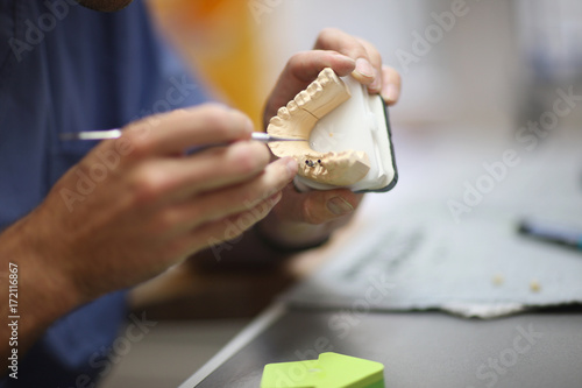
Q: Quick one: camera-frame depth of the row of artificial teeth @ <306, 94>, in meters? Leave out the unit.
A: 0.431
